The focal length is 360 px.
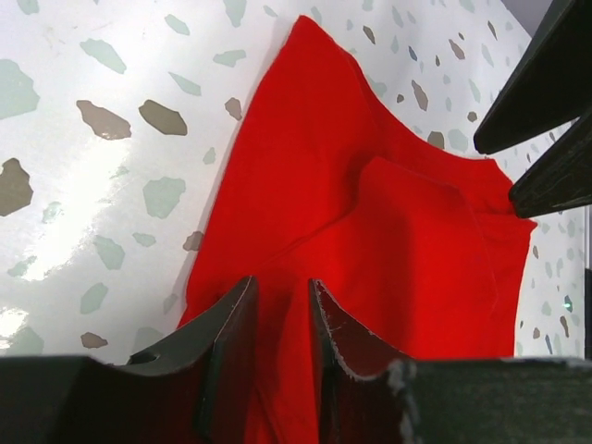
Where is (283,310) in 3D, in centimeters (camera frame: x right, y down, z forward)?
(-0.8, 3.8, 15.9)

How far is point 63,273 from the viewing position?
125 mm

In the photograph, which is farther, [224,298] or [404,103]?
[404,103]

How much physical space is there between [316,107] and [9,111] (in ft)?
0.413

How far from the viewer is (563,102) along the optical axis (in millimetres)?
154

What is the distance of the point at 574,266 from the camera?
1.107 ft

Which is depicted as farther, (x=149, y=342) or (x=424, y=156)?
(x=424, y=156)

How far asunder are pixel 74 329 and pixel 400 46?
25.2 centimetres

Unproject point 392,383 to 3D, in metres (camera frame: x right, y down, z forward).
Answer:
(0.009, 0.015, 0.034)

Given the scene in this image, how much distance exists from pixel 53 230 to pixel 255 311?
0.253 feet

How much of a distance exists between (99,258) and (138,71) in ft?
0.260

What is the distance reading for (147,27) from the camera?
0.510 feet

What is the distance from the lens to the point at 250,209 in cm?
16.1

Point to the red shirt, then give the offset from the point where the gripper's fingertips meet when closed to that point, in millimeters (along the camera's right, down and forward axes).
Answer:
(416, 240), offset (60, -17, 14)

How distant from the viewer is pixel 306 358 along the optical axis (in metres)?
0.157

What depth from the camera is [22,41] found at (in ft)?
0.426

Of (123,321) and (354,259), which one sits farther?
(354,259)

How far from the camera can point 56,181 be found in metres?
0.128
